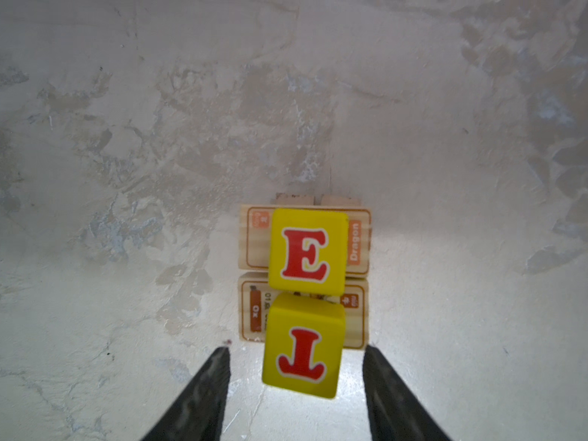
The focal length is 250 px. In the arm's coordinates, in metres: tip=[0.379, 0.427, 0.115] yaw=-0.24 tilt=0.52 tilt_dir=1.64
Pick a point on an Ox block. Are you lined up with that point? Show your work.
Ox block: pixel (253, 312)
Where the gripper would land: (295, 363)
Offset right in the picture ≈ -0.023 m
Offset up in the picture ≈ 0.011 m
Picture right, in the arm's axes = (cos(yaw), sin(yaw)) = (cos(-0.24), sin(-0.24)) = (0.971, -0.238)
Picture up, in the arm's axes = (-sin(yaw), cos(yaw)) = (0.238, 0.971)
Move = offset right * picture right + offset up * picture up = -0.023 * (0.971, -0.238) + 0.011 * (0.238, 0.971) = (-0.020, 0.016) m
Goal = tip + move = (0.379, 0.427) + (-0.020, 0.016) = (0.359, 0.443) m
Length of the move = sqrt((-0.020)^2 + 0.016^2) = 0.026 m
Lined up (within 0.02 m)? 0.026 >= 0.02, so no
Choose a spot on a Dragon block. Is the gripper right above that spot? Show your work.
Dragon block: pixel (360, 240)
Where the gripper would land: (295, 363)
Offset right in the picture ≈ 0.026 m
Offset up in the picture ≈ 0.042 m
Picture right, in the arm's axes = (cos(yaw), sin(yaw)) = (cos(-0.24), sin(-0.24)) = (0.971, -0.238)
Picture up, in the arm's axes = (-sin(yaw), cos(yaw)) = (0.238, 0.971)
Move = offset right * picture right + offset up * picture up = 0.026 * (0.971, -0.238) + 0.042 * (0.238, 0.971) = (0.035, 0.035) m
Goal = tip + move = (0.379, 0.427) + (0.035, 0.035) = (0.414, 0.462) m
Length of the move = sqrt(0.035^2 + 0.035^2) = 0.049 m
Lined up (within 0.02 m)? 0.049 >= 0.02, so no
